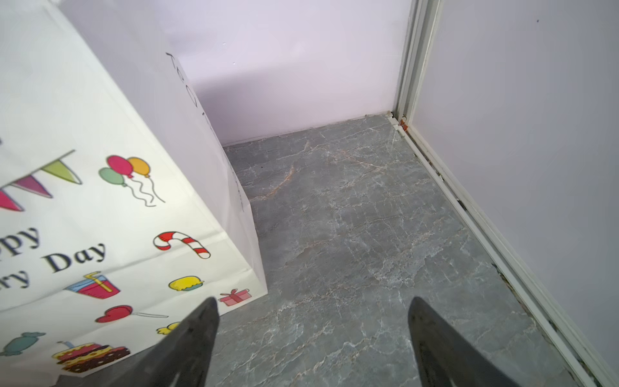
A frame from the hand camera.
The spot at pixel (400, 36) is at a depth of 0.381 m.
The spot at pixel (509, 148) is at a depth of 0.271 m.
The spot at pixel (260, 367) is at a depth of 0.225 m.
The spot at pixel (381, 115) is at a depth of 0.484 m.
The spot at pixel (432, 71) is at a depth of 0.388 m.
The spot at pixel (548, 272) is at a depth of 0.240 m.
